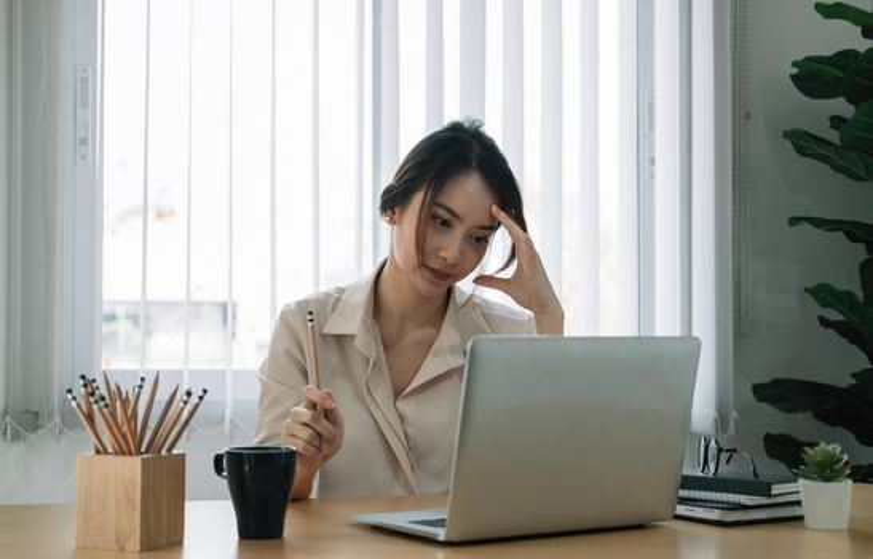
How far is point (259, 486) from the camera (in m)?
1.361
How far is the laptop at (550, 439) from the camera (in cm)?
136.4
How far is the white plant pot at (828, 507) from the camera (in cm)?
149.3
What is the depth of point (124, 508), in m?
1.276
